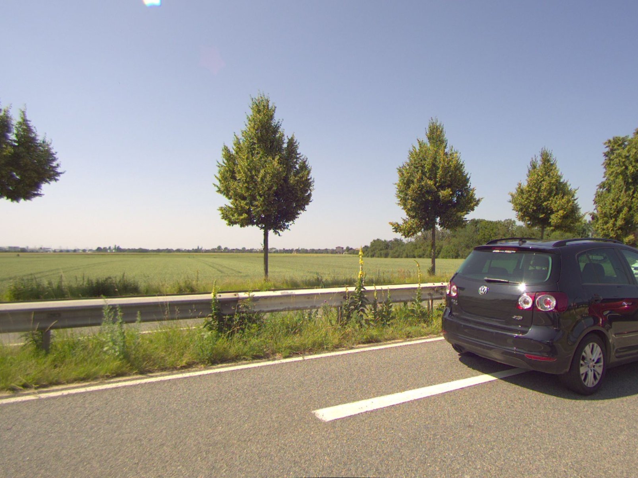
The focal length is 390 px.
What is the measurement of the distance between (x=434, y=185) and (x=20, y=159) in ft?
73.0

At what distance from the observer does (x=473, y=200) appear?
2550cm

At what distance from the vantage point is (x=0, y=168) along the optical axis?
1543 centimetres

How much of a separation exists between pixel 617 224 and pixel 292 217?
36.1 m

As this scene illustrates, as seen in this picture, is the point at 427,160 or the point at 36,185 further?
the point at 427,160

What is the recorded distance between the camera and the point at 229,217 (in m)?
19.9

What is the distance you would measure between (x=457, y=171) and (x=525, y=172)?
1157 centimetres

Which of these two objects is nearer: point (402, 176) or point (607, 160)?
point (402, 176)

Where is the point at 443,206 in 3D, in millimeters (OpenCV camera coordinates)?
(8705, -2187, 27008)

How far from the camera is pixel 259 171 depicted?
63.3 ft

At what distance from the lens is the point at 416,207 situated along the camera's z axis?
26788 mm

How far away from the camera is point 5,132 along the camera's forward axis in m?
16.4

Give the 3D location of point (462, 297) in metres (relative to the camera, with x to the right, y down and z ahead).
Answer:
(1.64, 0.64, 4.39)

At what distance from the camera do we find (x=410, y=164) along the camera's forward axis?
27.6 metres

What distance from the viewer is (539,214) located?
32300 mm

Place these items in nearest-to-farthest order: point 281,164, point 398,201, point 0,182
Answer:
point 0,182
point 281,164
point 398,201

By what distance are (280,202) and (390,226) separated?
917 centimetres

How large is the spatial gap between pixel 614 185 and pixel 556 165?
1256 cm

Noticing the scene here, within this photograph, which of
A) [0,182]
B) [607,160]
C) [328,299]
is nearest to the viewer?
[328,299]

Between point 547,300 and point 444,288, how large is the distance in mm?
1114

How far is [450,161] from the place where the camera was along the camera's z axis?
25764 millimetres

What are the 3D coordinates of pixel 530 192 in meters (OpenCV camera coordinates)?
(17.52, -3.71, 31.58)
